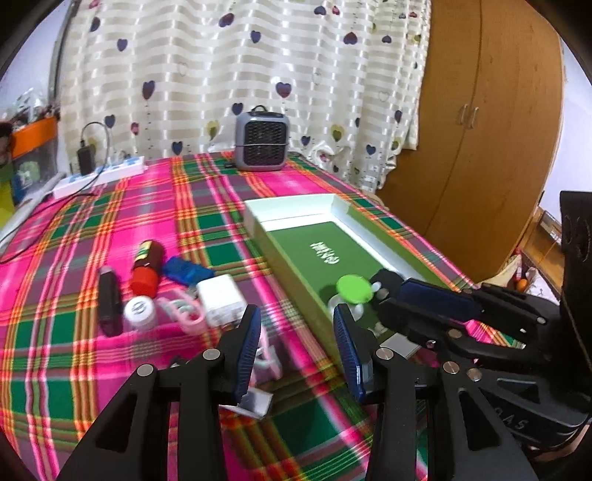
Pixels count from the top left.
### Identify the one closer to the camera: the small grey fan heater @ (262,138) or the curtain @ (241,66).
small grey fan heater

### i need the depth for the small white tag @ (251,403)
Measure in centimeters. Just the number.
12.3

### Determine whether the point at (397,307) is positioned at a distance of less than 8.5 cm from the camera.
no

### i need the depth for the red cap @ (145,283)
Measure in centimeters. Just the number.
16.5

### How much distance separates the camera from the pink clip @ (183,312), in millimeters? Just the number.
164

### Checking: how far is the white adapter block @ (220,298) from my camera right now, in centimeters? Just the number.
17.7

